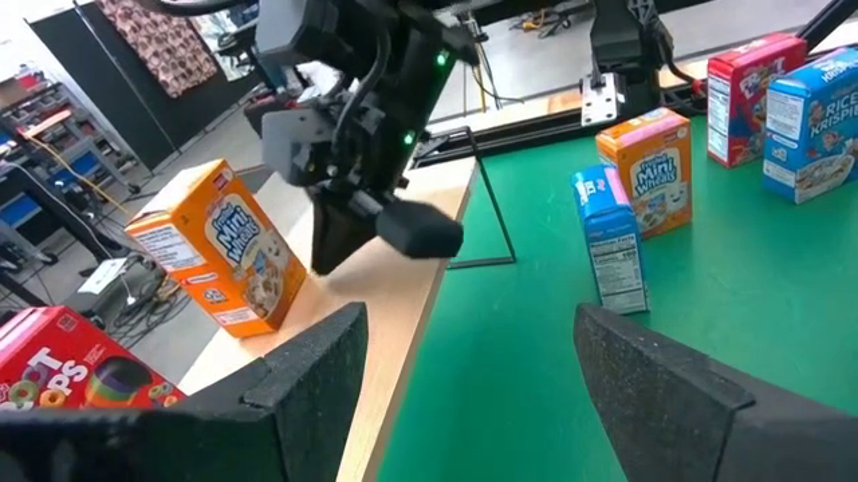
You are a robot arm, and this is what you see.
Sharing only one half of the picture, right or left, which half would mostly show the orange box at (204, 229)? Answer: left
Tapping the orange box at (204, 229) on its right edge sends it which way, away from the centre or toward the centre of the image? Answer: away from the centre
